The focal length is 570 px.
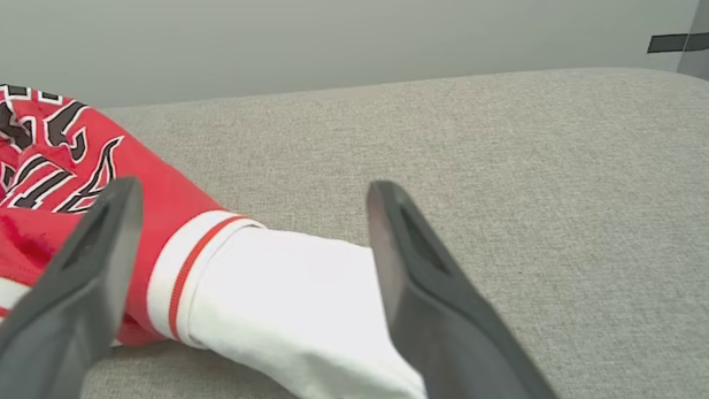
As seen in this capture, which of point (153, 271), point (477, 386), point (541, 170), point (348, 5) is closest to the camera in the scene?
point (477, 386)

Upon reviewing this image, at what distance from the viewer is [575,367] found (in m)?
0.250

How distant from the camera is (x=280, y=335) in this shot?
0.668 ft

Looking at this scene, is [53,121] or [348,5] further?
[348,5]

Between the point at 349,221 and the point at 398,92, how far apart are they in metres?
0.165

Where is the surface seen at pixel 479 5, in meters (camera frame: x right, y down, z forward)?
(0.129, -0.204, 0.609)

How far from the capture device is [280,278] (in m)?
0.216

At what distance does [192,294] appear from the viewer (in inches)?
7.97

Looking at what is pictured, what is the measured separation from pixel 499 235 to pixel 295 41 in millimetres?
392

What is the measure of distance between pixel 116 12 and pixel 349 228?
1.451 ft

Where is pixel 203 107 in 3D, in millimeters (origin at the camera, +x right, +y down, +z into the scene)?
(-117, -72, 426)

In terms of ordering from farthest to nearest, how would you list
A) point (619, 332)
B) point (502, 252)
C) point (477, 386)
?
point (502, 252)
point (619, 332)
point (477, 386)

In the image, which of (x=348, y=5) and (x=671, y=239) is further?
(x=348, y=5)

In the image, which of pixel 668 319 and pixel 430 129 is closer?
pixel 668 319

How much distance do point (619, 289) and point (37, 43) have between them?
0.625 m

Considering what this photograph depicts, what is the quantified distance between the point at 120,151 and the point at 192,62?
0.356 m

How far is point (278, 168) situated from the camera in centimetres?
34.9

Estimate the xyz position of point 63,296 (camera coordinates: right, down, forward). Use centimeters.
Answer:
(-4.0, 1.4, 7.4)

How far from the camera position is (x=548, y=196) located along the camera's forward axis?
333 mm

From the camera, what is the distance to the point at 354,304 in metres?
0.222

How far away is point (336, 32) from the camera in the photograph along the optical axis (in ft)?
2.027

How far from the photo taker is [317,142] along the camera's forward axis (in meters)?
0.375

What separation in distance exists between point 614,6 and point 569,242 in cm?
41.5
